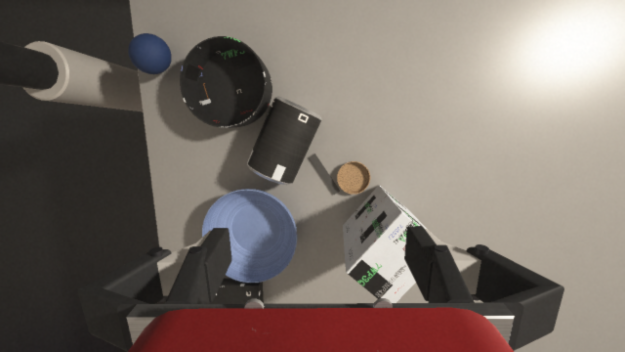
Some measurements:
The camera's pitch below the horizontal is 81°.
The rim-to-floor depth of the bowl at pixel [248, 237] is 4.0 centimetres.
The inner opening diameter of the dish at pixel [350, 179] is 4.8 centimetres.
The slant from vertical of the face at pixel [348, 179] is 90°.
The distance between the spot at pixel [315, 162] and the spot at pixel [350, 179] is 6.0 centimetres.
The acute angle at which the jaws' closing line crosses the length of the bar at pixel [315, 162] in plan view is 57°.
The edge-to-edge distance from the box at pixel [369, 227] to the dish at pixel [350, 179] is 1.3 centimetres.
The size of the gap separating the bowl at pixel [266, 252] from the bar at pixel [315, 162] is 7.3 centimetres.
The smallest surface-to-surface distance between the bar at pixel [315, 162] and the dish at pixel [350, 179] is 0.5 centimetres.
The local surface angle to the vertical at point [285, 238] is 56°.
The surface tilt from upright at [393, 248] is 90°.
